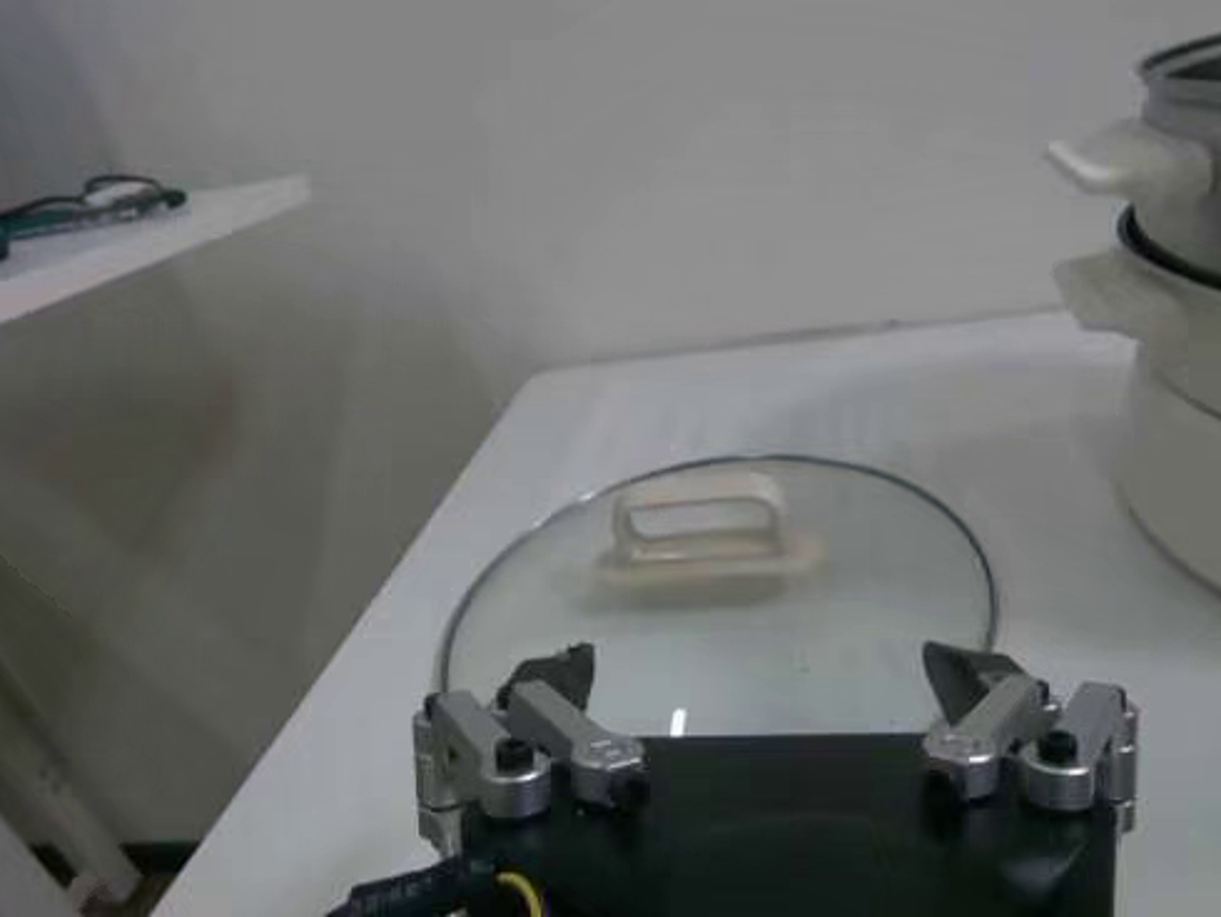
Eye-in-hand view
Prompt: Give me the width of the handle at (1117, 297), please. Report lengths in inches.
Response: The span of the handle at (1117, 297) from edge to edge is 1.3 inches.

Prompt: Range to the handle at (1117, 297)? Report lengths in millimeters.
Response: The depth of the handle at (1117, 297) is 359 millimeters.

